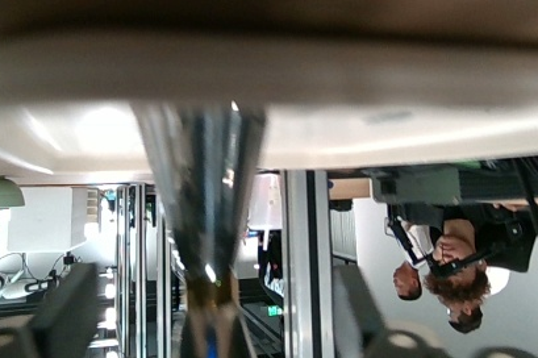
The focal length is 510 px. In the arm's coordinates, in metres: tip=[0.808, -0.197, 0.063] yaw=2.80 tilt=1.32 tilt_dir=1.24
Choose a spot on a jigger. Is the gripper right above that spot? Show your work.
Jigger: pixel (204, 150)
Where the gripper would land: (208, 132)
Gap right in the image ≈ 0.003 m
Gap up in the image ≈ 0.060 m (measured parallel to the ground, though from here the point appears below the landing spot)
Image right, in the arm's axes = (cos(yaw), sin(yaw)) = (cos(2.80), sin(2.80)) = (-0.942, 0.335)
Image up, in the arm's axes = (-sin(yaw), cos(yaw)) = (-0.335, -0.942)
Move = gap right * image right + gap up * image up = 0.003 * (-0.942, 0.335) + 0.060 * (-0.335, -0.942) = (-0.023, -0.056) m
Target = tip + move = (0.808, -0.197) + (-0.023, -0.056) = (0.785, -0.253) m
Distance to move = sqrt((-0.023)^2 + (-0.056)^2) = 0.061 m
Lined up (within 0.02 m)? 0.061 >= 0.02, so no
